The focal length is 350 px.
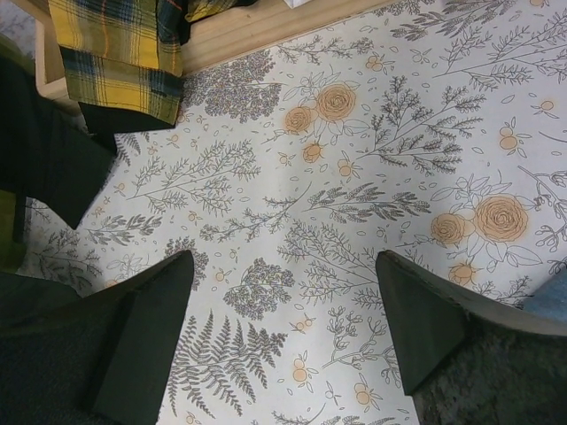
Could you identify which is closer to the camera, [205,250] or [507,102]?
[507,102]

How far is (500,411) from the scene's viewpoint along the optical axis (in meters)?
0.069

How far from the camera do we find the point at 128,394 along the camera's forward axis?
9.1cm

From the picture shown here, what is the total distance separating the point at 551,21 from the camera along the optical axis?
294 mm

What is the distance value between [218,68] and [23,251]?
33.9 cm

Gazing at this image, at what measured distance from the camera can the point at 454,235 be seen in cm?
29.2

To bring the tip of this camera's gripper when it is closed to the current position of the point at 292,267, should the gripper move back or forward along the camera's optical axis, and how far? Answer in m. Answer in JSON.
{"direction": "forward", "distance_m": 0.182}

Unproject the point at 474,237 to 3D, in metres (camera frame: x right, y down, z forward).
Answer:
(0.157, 0.018, 0.287)

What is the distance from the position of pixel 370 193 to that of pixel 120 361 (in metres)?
0.268

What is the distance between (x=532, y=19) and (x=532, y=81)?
5.8 centimetres

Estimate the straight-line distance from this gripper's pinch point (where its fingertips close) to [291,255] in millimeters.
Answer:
185

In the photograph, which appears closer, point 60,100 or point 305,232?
point 305,232

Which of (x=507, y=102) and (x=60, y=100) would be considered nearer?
(x=507, y=102)

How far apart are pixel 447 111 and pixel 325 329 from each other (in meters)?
0.226

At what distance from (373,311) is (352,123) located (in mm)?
176

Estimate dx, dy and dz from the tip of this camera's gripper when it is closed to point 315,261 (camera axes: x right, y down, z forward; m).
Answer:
(0.028, 0.024, 0.176)

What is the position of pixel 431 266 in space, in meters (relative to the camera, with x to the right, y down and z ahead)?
(0.124, 0.043, 0.294)

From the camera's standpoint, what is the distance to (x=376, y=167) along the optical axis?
1.054ft

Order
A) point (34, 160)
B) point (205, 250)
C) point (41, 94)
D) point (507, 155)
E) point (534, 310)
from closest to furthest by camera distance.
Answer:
point (534, 310) < point (507, 155) < point (205, 250) < point (41, 94) < point (34, 160)

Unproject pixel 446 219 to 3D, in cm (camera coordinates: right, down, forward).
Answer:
(13.7, 0.2, 29.6)

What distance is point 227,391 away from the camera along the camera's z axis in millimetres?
333

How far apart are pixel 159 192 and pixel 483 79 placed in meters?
0.343

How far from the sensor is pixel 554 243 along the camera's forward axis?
0.883ft

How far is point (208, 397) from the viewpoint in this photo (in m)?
0.338

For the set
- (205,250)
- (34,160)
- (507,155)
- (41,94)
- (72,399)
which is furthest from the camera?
(34,160)

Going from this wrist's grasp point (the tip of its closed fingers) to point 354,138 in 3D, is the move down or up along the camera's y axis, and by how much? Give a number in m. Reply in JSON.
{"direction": "up", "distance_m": 0.093}

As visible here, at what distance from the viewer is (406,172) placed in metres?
0.313
